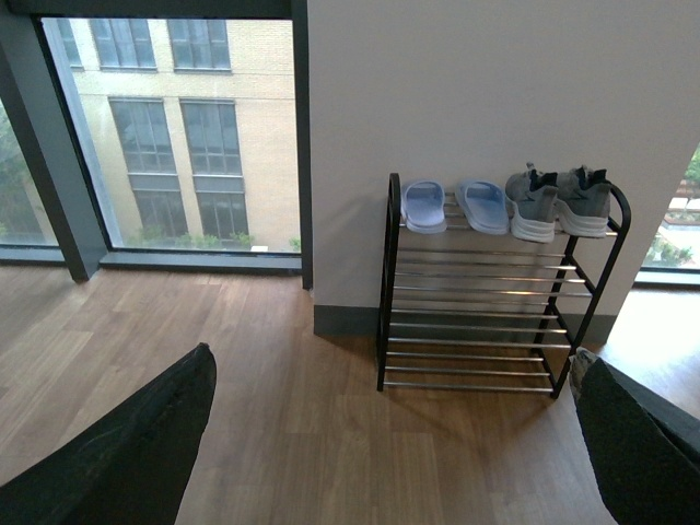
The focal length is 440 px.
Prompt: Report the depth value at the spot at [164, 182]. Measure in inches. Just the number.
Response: 61.8

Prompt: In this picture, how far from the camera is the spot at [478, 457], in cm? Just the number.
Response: 95.6

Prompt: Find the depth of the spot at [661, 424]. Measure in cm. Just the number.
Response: 7.4

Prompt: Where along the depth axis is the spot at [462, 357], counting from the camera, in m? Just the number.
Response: 1.186

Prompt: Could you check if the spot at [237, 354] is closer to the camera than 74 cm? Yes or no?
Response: no

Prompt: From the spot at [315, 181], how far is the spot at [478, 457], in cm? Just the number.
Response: 73.6

